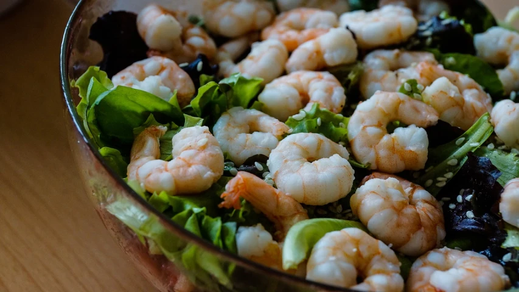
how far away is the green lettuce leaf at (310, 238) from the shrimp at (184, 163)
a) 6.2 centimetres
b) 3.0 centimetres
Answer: a)
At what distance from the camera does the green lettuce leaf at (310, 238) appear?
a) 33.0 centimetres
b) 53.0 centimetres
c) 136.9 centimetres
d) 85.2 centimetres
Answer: a)
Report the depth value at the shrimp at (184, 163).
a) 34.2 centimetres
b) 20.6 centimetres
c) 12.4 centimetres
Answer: a)
